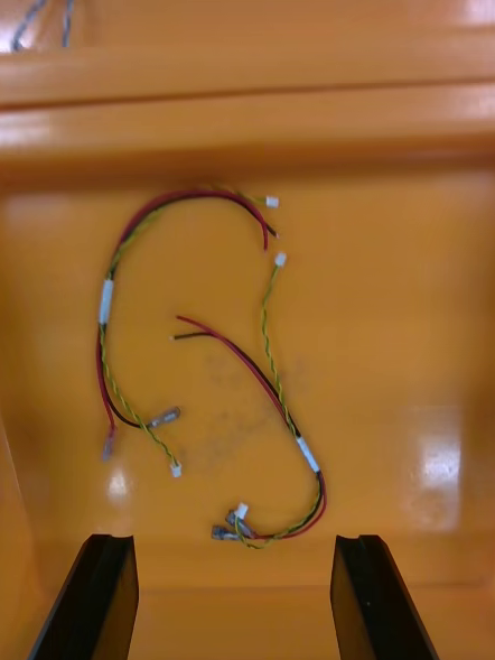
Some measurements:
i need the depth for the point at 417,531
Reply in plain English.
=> 28.1 centimeters.
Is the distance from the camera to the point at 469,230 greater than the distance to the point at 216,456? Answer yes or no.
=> No.
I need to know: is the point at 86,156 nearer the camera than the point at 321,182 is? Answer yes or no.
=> Yes.
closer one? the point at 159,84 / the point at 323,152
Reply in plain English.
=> That would be the point at 159,84.
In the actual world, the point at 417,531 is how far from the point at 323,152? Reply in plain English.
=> Around 23.7 centimeters, point to point.
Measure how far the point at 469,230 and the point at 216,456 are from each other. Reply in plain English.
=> It's about 18.3 centimeters.
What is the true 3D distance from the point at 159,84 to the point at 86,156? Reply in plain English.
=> It's about 3.5 centimeters.
